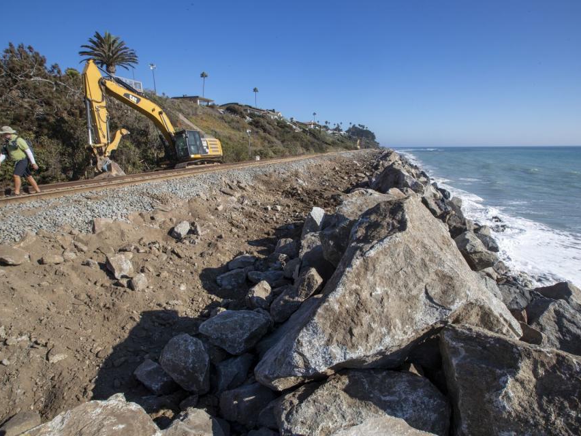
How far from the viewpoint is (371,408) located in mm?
2268

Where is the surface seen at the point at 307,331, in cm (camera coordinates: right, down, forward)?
(13, 88, 242)

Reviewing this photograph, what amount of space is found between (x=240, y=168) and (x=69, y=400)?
979 centimetres

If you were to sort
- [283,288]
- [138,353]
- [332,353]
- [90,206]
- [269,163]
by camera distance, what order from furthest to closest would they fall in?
[269,163] > [90,206] > [283,288] > [138,353] > [332,353]

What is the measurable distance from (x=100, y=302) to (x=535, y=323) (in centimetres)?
563

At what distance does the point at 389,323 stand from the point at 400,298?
0.78ft

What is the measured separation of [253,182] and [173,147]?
4.65 metres

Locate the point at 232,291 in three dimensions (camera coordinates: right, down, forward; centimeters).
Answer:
(-94, 118, 503)

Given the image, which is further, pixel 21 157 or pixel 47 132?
pixel 47 132

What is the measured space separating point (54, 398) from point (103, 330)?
2.87ft

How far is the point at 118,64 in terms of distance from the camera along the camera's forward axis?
25.5 m

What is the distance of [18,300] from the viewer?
148 inches

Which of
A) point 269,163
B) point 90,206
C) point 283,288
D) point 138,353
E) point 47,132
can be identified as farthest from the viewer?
point 269,163

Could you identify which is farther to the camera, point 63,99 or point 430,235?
point 63,99

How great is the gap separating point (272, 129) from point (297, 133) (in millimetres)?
4718

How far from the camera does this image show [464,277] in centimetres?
274

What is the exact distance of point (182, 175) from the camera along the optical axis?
381 inches

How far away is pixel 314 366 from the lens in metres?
2.36

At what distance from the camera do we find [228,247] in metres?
6.26

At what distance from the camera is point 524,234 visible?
445 inches

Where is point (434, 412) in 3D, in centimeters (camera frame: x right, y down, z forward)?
(105, 141, 225)

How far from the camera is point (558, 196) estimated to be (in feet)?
64.3
